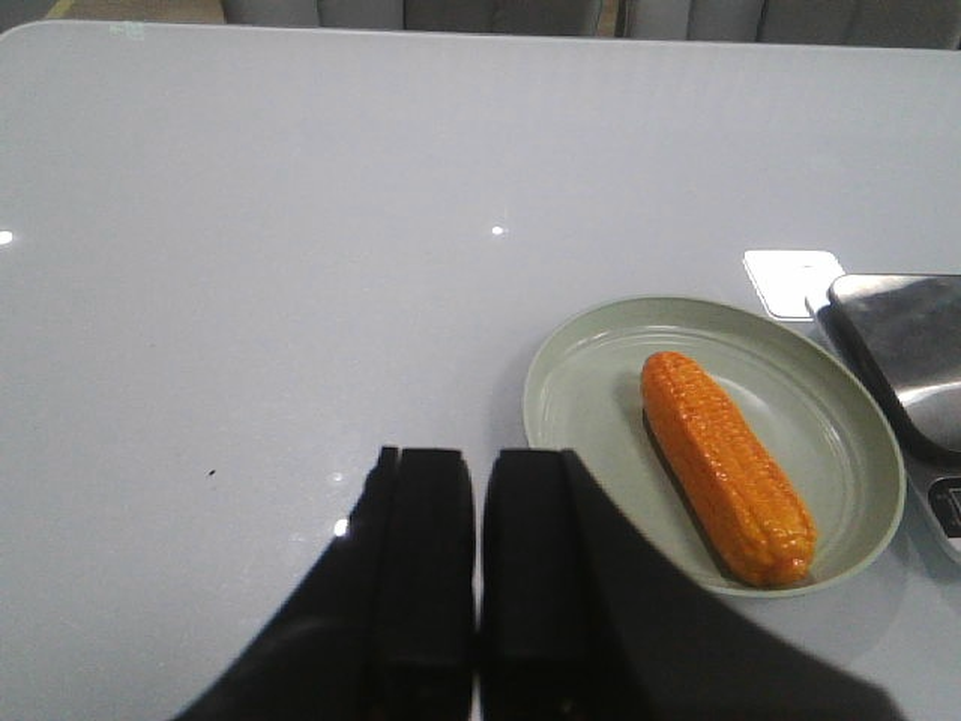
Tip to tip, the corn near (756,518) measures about 134 millimetres.
